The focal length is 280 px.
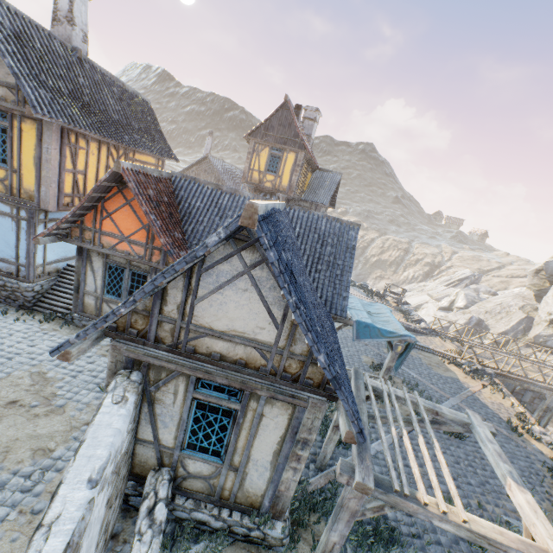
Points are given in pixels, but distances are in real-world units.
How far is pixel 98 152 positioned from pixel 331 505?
47.4 feet

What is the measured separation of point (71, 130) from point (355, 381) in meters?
12.4

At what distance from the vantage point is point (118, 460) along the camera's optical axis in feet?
13.5

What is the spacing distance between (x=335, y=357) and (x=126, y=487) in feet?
16.3

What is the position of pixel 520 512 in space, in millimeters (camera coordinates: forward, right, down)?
(4469, 3945, 3819)

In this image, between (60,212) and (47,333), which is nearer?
(47,333)

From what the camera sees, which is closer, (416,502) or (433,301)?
(416,502)

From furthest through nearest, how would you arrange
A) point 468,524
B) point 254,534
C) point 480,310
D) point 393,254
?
point 393,254 → point 480,310 → point 254,534 → point 468,524

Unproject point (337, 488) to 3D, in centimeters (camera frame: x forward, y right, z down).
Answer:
(710, 156, 545)

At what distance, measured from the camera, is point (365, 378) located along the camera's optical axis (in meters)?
6.86

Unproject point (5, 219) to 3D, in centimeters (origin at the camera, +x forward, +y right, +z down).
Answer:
(1009, -988, -210)

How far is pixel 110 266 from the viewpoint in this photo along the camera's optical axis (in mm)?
10039

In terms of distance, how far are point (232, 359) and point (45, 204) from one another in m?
9.82

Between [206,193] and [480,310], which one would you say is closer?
[206,193]

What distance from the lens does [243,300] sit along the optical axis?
4762 mm

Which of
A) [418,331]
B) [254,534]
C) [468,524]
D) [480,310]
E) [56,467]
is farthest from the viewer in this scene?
[480,310]

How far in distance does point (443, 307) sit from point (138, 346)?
49981 mm

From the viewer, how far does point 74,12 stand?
1110cm

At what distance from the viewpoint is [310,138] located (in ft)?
82.5

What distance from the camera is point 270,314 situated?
4754 mm

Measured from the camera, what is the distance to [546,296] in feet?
109

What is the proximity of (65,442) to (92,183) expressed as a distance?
31.9 feet

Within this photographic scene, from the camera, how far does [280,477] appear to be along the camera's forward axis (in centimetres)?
538
